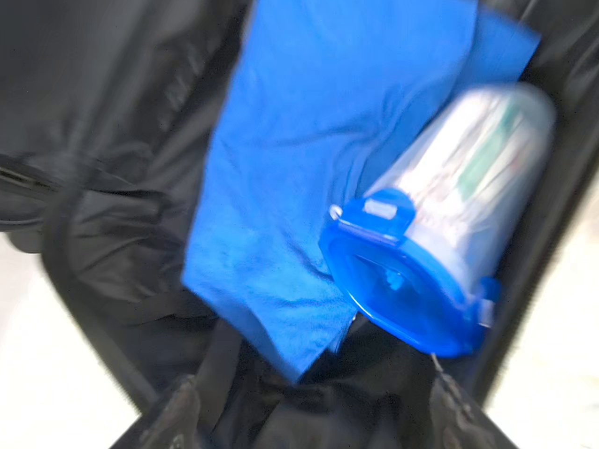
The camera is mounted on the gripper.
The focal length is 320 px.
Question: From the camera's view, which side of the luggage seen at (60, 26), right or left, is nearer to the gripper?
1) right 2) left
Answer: 1

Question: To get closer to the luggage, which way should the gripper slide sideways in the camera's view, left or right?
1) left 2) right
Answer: 1

